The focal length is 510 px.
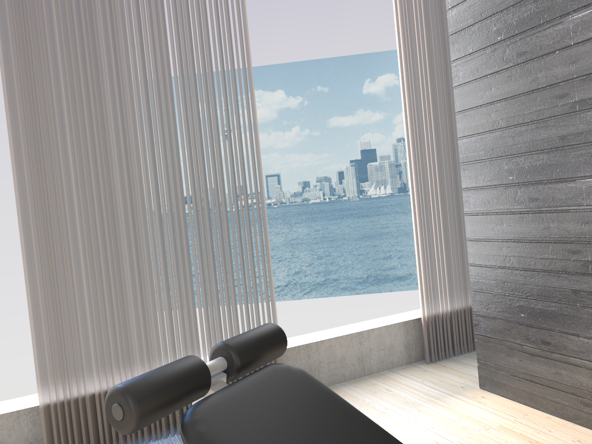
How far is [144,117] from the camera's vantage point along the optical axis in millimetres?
2344

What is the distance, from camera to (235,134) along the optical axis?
253 centimetres

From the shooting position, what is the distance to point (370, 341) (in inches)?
116

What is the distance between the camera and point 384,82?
31.2 metres

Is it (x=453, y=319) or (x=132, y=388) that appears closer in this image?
(x=132, y=388)

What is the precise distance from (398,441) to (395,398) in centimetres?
169

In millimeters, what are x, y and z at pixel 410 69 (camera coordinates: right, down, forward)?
(672, -892, 3002)

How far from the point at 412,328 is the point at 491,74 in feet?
4.99

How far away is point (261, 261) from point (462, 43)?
98.7 ft

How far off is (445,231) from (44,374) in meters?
2.25

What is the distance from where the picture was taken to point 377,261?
31668mm

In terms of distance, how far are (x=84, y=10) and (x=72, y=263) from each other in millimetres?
1108

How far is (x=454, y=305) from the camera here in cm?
313

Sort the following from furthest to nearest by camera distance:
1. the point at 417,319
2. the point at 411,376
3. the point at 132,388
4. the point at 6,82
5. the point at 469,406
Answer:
the point at 417,319 > the point at 411,376 > the point at 469,406 > the point at 6,82 > the point at 132,388

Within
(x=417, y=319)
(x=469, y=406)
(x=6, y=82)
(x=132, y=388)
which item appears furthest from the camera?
(x=417, y=319)

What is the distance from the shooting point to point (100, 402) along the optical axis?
89.2 inches

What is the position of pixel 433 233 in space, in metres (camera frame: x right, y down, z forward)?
(0.82, 0.07, 3.06)

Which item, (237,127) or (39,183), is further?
(237,127)

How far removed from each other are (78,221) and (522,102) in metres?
1.97

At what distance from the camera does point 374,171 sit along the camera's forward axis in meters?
31.5

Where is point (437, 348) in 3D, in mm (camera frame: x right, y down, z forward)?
(854, 760, 3086)

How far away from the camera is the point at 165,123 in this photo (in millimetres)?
2382

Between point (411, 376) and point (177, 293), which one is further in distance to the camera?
point (411, 376)
